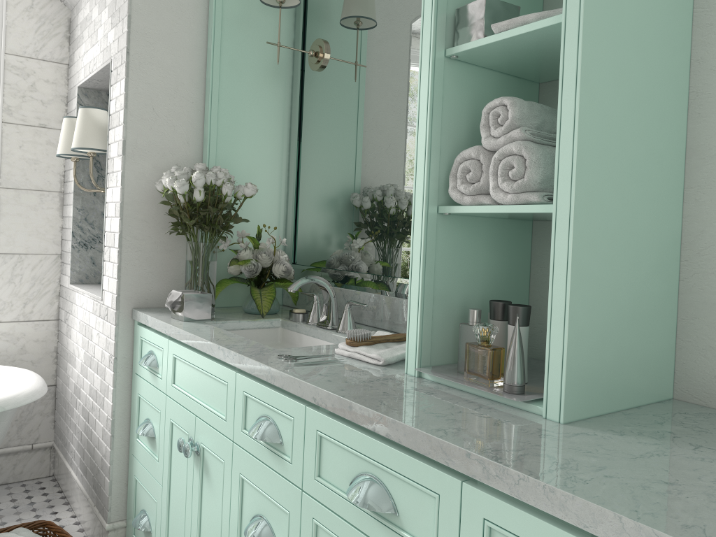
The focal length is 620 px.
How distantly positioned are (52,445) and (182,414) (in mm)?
1944

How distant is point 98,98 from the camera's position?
11.4ft

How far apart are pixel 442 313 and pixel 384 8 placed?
1.41 meters

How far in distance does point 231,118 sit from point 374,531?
6.81ft

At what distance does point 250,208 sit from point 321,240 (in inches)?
15.7

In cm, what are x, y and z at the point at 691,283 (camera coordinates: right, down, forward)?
(80, 10, 149)

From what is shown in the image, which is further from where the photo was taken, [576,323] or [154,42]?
[154,42]

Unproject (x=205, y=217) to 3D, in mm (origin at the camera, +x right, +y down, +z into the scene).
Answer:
(-647, -107, 2624)

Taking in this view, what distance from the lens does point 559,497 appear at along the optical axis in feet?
3.05

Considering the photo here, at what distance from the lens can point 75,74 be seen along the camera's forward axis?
3.50 metres

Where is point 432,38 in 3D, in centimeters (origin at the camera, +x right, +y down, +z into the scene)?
(19, -53, 162)

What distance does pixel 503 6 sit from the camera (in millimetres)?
1565

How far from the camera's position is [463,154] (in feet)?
5.15

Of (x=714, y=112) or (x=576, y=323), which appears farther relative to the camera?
(x=714, y=112)

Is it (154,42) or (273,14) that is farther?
(273,14)

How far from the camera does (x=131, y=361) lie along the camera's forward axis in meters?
2.72

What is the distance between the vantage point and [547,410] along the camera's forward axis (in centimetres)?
129

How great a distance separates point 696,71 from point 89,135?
2.49m

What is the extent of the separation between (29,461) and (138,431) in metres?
1.58

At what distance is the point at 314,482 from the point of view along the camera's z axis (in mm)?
1492

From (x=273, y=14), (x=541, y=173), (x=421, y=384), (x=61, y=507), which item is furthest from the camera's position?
(x=61, y=507)

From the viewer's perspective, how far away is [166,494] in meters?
2.31

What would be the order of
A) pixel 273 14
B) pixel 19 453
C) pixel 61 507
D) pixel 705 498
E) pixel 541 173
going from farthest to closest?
pixel 19 453, pixel 61 507, pixel 273 14, pixel 541 173, pixel 705 498
